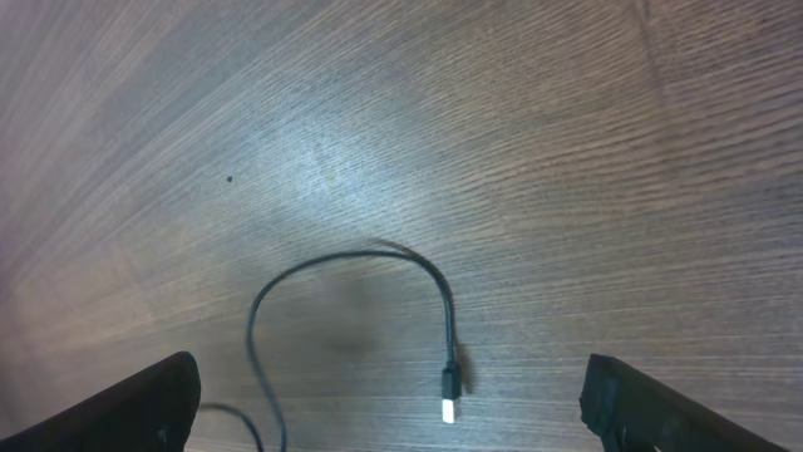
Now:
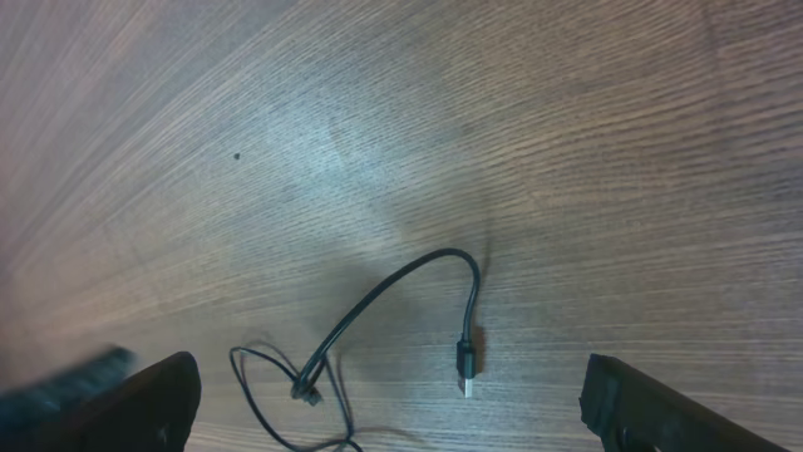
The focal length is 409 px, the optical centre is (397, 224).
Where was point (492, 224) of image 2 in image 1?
[467, 245]
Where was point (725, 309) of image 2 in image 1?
[683, 327]
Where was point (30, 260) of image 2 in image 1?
[31, 277]
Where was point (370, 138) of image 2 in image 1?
[353, 164]
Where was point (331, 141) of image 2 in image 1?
[317, 166]
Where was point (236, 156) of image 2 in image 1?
[229, 179]
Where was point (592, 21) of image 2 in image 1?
[552, 59]
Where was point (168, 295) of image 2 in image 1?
[164, 312]
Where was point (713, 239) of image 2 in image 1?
[668, 261]
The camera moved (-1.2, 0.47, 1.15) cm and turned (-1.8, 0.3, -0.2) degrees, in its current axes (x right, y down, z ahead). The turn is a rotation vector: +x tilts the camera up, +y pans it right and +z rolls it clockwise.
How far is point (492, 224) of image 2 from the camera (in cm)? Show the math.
In image 1: (467, 245)
Lens distortion: small
With the camera's turn undone = (467, 245) rotated by (1.8, -0.3, 0.2) degrees = (465, 232)
Parallax in x = 465 − 492 = -27 px
Pixels from centre = 465 − 397 = 68 px
Depth = (focal length × move right − pixels from centre × move ahead) / parallax = (409 × (-1.2) − 68 × 1.15) / (-27) = (-490.8 − 78.2) / (-27) = -569 / (-27) = 21.1 cm
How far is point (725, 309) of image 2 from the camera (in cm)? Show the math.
In image 1: (683, 327)
Lens distortion: small
With the camera's turn undone = (683, 327) rotated by (1.8, -0.3, 0.2) degrees = (677, 314)
Parallax in x = 677 − 725 = -48 px
Pixels from centre = 677 − 397 = 280 px
Depth = (focal length × move right − pixels from centre × move ahead) / parallax = (409 × (-1.2) − 280 × 1.15) / (-48) = (-490.8 − 322) / (-48) = -812.8 / (-48) = 16.9 cm
